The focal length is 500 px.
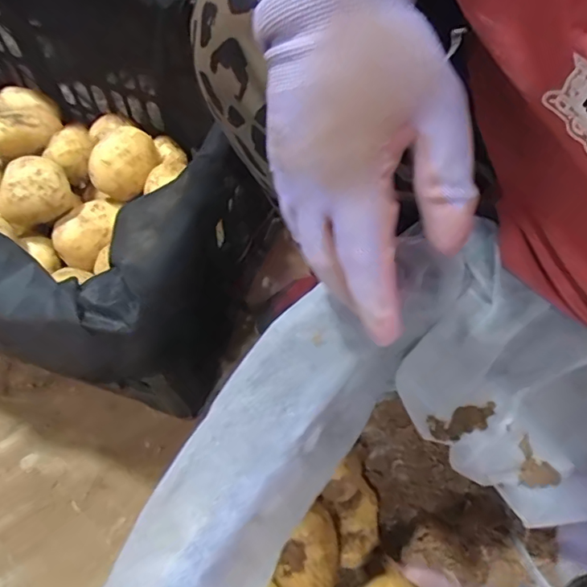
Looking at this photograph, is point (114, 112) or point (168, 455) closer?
point (168, 455)

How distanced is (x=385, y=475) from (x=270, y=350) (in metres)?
0.280

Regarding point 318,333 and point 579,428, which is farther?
point 579,428

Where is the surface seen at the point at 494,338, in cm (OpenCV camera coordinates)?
(14.8, 3.3, 36.4)

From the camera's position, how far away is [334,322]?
332mm

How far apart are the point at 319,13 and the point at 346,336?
0.190 metres

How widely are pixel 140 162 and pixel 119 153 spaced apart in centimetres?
2.7

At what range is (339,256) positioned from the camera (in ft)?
0.733

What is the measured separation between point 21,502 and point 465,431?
46.1 cm

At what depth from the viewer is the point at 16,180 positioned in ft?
1.833

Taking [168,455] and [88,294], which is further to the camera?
[168,455]

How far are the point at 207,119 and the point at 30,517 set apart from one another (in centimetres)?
47.9

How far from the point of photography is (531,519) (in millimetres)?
447

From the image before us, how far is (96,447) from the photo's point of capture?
56.6 cm

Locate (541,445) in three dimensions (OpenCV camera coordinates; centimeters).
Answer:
(22.1, 13.5, 44.0)

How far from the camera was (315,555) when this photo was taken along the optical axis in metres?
0.442

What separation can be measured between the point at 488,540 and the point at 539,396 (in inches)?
7.41

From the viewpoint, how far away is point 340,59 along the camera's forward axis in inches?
7.80

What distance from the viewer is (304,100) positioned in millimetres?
209

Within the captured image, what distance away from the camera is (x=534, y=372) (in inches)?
16.24

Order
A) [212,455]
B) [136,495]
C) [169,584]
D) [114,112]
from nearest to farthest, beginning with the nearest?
[169,584]
[212,455]
[136,495]
[114,112]

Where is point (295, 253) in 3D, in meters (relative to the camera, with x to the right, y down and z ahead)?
(0.003, -0.053, 0.659)

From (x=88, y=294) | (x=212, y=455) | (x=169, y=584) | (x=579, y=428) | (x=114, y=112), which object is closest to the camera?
(x=169, y=584)
